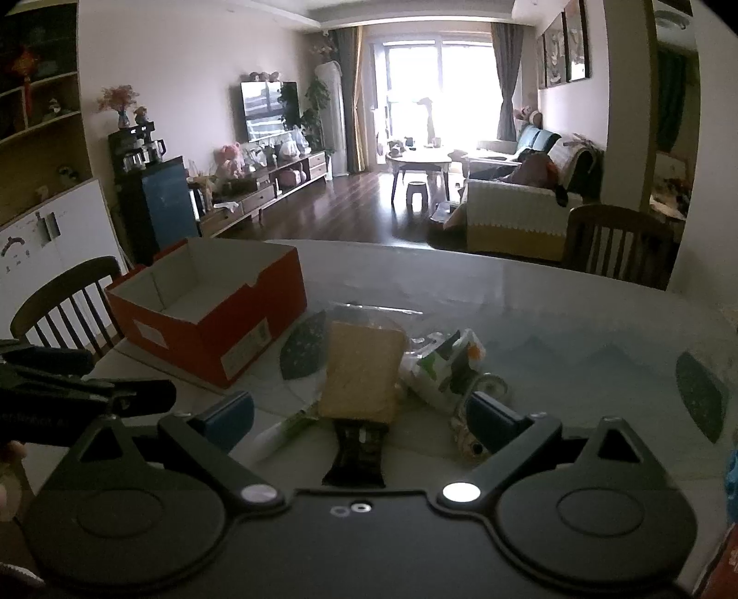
From the camera, how far is the spot at pixel (581, 171)? I need it in meters. Roughly is fine.
Answer:
1.6
From the camera, how far is the spot at pixel (635, 216)? I need it in meters. Roughly is fine.
Answer:
0.9
From the camera, how far is the spot at pixel (478, 65)? I need it in meters. Roughly is fine.
Answer:
3.5
From the camera, how far is the spot at pixel (215, 155)? I need it in meters. Roughly is fine.
Answer:
2.9
From the camera, how far is the spot at pixel (357, 125)? I need it in meters. Roughly is fine.
Answer:
4.4
From the camera, how far is the spot at pixel (498, 140)? I need it in meters. Roughly is fine.
Answer:
4.1
Estimate depth: the spot at pixel (329, 225). I need it in meters. Roughly is fine.
Answer:
3.1
How long would a straight line from the spot at pixel (635, 216) to the spot at pixel (357, 125) be? I need it in meters. Roughly is fine.
Answer:
4.4
